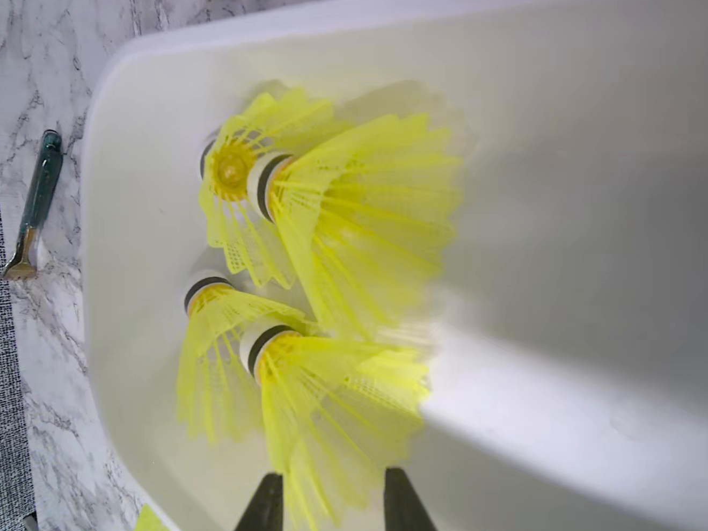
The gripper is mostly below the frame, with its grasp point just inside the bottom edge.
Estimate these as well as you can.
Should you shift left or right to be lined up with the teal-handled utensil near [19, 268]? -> Left.
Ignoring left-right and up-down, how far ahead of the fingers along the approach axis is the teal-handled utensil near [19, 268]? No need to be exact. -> Around 11 inches.
